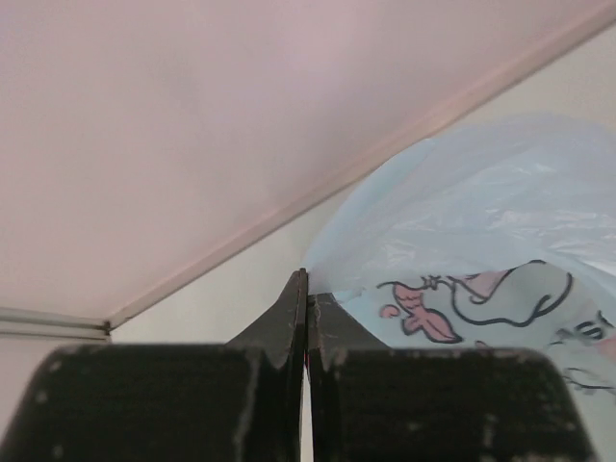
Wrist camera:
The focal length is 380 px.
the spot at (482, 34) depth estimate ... 46.6 centimetres
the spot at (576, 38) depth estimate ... 50.8 centimetres
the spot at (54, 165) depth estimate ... 37.2 centimetres
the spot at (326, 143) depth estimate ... 51.6 centimetres
